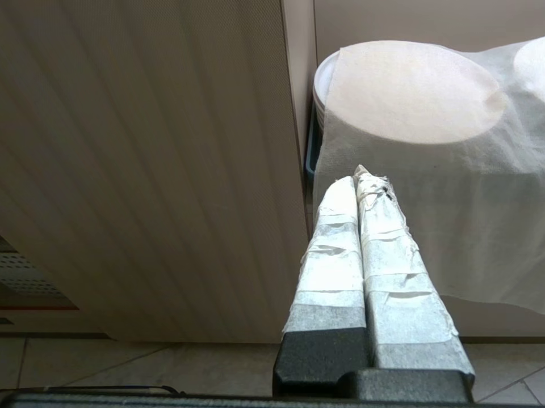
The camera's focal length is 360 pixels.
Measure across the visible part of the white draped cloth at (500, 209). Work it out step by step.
Actual size ≈ 38.8 cm
Edge pixels: (500, 47), (500, 303)
Size in pixels = 303 − 47 = 256 px
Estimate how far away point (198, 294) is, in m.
0.57
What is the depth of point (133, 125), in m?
0.35
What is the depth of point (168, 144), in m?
0.36
